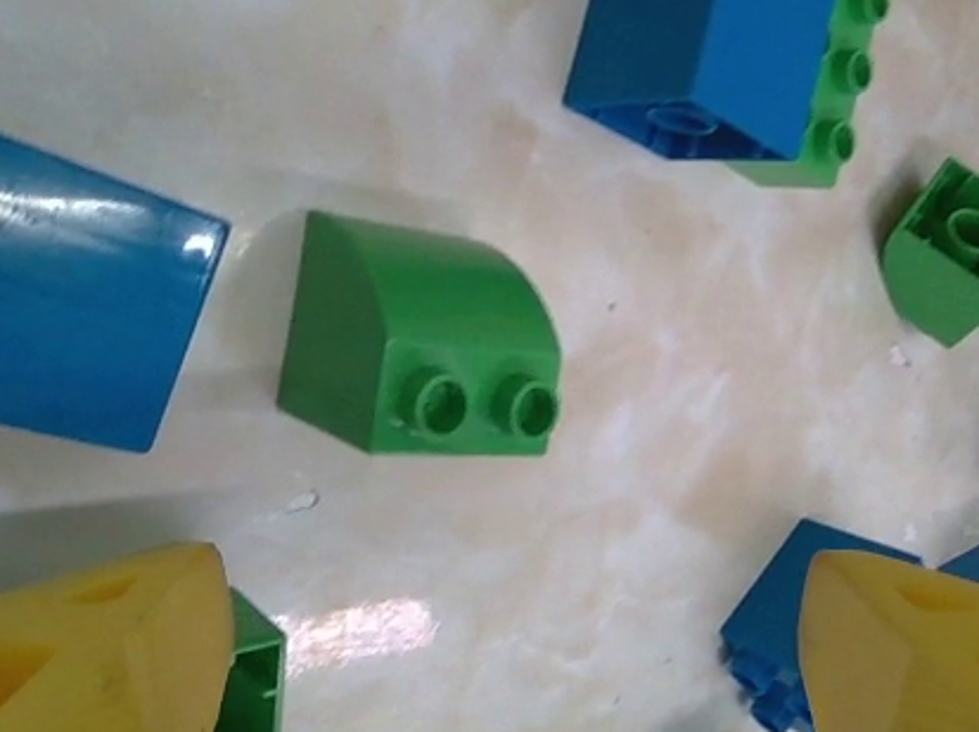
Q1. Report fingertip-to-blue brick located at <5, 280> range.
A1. 2.6 in.

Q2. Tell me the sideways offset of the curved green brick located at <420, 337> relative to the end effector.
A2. Left: 0.5 in.

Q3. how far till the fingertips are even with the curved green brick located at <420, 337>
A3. 1.5 in.

